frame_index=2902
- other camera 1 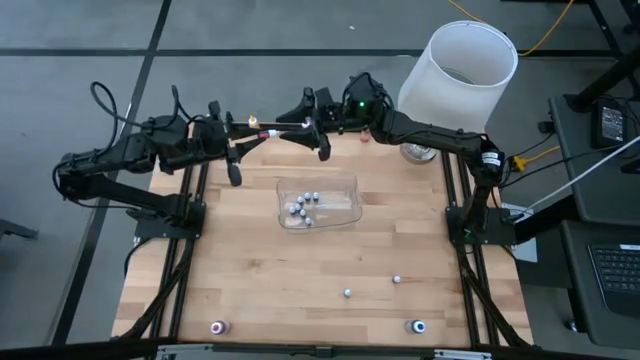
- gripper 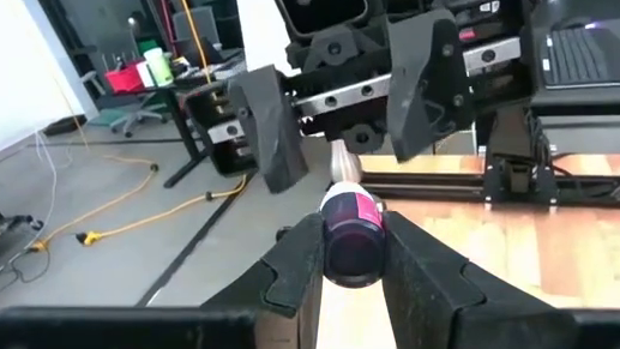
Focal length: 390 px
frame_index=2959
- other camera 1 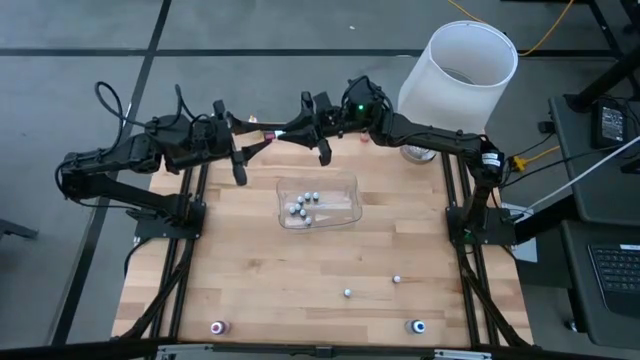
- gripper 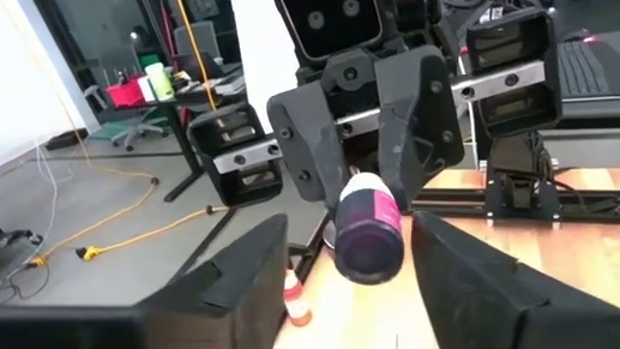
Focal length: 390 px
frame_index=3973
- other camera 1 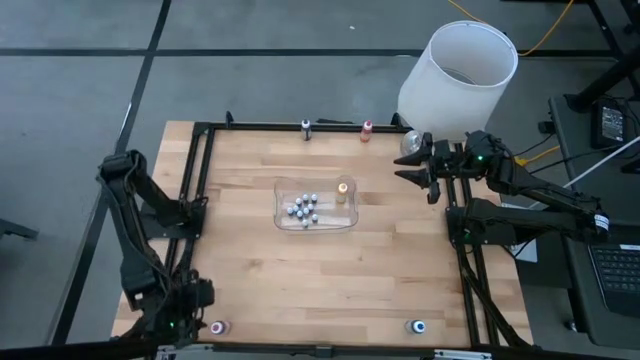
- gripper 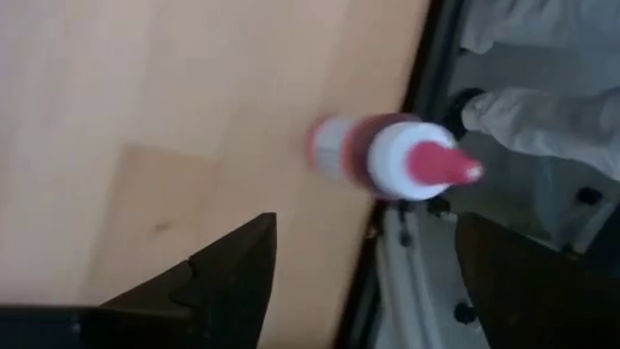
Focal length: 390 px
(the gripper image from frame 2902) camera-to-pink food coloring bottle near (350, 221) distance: 0.10 meters.
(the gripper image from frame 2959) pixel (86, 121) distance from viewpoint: 5.25 meters.
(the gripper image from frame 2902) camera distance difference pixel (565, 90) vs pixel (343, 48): 0.69 meters.
